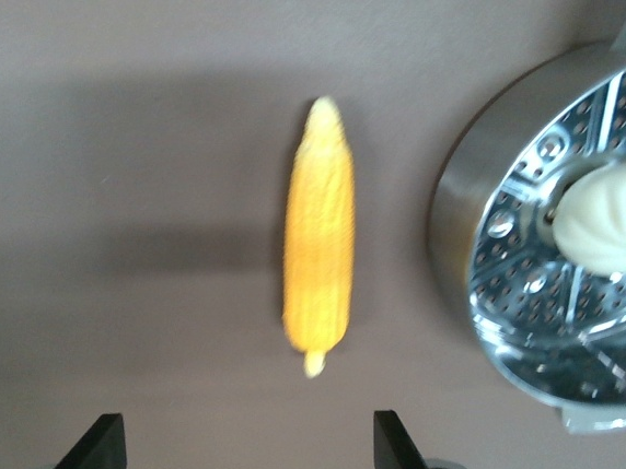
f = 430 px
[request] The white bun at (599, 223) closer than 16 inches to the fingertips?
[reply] Yes
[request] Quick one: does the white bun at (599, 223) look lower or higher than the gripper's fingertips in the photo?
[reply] Higher
